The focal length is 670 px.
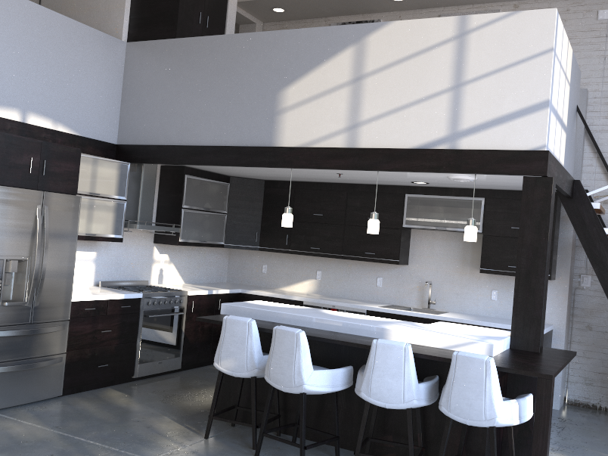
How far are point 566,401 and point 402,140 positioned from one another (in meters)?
3.83

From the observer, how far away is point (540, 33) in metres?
5.17

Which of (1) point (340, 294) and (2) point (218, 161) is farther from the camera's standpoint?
(1) point (340, 294)

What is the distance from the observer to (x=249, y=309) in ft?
18.3

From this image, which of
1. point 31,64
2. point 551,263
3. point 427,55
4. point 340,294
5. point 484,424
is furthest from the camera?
point 340,294

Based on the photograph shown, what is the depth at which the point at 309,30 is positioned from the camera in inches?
241

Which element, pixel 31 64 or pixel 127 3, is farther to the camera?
pixel 127 3

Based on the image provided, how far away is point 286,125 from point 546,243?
2509 millimetres

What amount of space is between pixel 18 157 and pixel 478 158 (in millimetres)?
3658

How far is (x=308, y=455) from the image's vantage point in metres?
4.88

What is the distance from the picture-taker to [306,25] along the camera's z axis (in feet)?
30.4

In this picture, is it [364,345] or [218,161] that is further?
[218,161]

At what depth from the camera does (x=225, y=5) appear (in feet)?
25.0

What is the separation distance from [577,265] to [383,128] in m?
3.21

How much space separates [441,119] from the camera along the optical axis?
550 centimetres

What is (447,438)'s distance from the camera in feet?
14.1

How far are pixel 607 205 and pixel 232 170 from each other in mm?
4198

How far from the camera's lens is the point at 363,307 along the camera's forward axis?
7497 millimetres

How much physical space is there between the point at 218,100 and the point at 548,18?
3083 millimetres

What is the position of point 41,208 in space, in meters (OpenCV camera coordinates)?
(-2.15, -0.16, 5.48)

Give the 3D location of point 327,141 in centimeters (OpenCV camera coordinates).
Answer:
(21, -77, 597)

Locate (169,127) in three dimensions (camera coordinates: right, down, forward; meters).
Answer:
(-1.37, -1.02, 6.82)

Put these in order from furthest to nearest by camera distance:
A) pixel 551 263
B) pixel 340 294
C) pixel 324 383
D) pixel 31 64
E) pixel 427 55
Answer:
pixel 340 294
pixel 551 263
pixel 31 64
pixel 427 55
pixel 324 383
